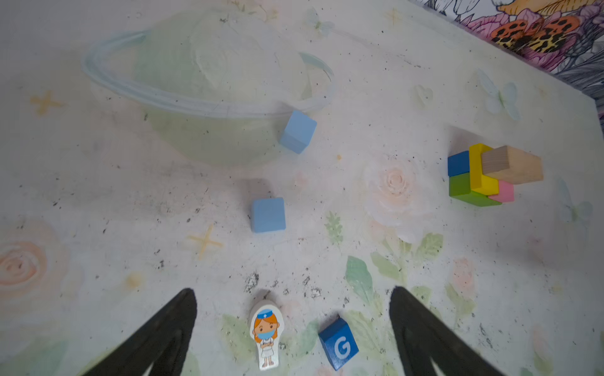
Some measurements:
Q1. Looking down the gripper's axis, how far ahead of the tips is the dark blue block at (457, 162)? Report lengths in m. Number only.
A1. 0.222

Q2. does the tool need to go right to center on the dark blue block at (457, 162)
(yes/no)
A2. Yes.

